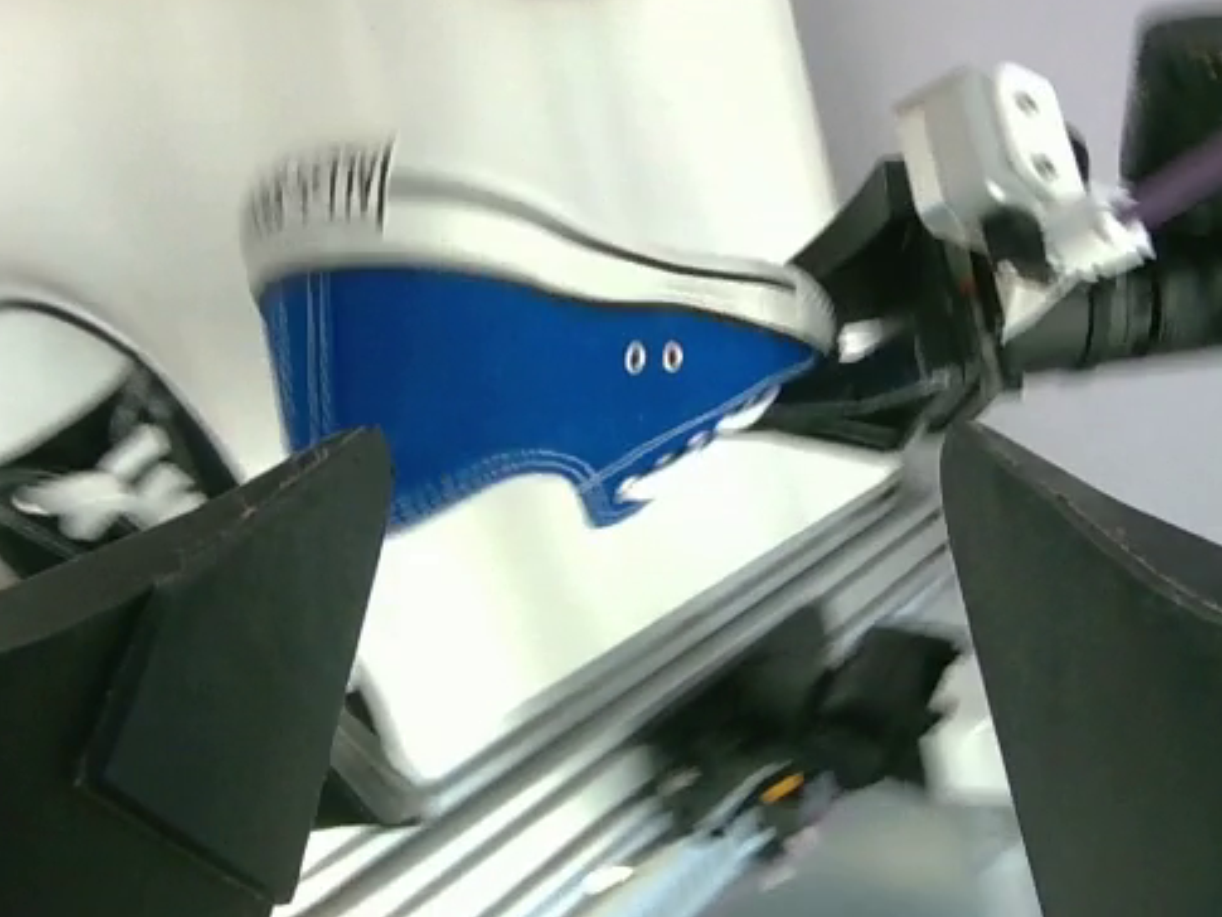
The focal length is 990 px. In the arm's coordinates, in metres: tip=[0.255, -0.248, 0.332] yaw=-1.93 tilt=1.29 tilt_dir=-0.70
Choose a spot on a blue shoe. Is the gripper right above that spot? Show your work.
Blue shoe: at (444, 316)
Going straight down, the gripper lands at: (61, 524)
Error right in the picture ~ 0.013 m
Error up in the picture ~ 0.038 m
Picture right, in the arm's axes = (cos(yaw), sin(yaw)) = (cos(-1.93), sin(-1.93)) = (-0.352, -0.936)
Picture up, in the arm's axes = (-sin(yaw), cos(yaw)) = (0.936, -0.352)
Move = error right * picture right + error up * picture up = 0.013 * (-0.352, -0.936) + 0.038 * (0.936, -0.352) = (0.031, -0.026) m
Goal = tip + move = (0.255, -0.248) + (0.031, -0.026) = (0.286, -0.274) m
Distance to move = sqrt(0.031**2 + (-0.026)**2) = 0.040 m
Lined up (within 0.02 m)? 0.040 >= 0.02, so no
